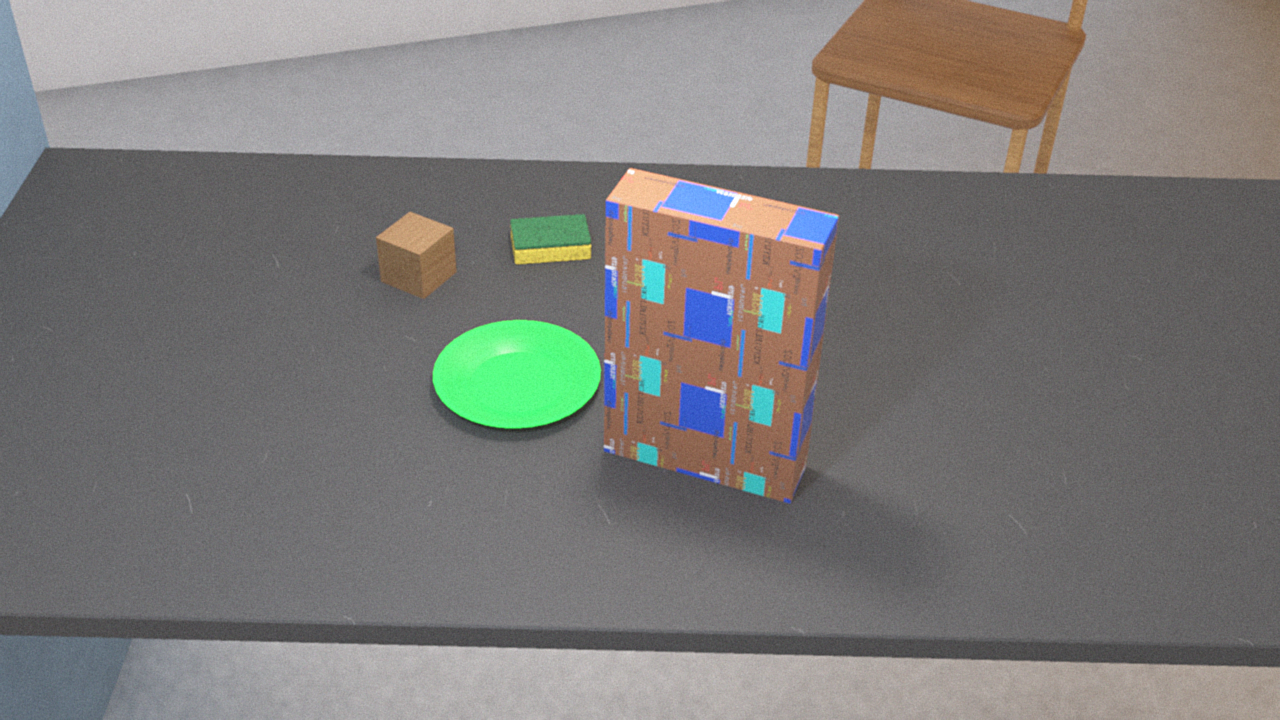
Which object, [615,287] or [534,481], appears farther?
[534,481]

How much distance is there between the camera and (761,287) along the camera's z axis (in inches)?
48.34

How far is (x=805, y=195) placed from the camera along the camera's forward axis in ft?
5.85

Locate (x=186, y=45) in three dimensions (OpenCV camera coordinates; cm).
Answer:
(-110.9, -76.9, 352.7)

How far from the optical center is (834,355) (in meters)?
1.54

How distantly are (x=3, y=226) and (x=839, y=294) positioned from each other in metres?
0.98

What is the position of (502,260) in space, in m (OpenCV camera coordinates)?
(-0.159, -0.115, 1.665)

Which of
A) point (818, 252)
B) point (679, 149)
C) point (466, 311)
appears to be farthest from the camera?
point (679, 149)

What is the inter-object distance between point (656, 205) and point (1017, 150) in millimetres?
1559

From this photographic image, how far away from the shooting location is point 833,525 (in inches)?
53.12

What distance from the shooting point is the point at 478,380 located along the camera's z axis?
4.898ft

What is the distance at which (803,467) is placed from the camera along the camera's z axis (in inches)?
54.86

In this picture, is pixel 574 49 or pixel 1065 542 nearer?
pixel 1065 542

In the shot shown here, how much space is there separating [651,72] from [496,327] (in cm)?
219.3

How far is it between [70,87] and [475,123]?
1001mm

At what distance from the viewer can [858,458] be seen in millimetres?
1420

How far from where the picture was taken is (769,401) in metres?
1.30
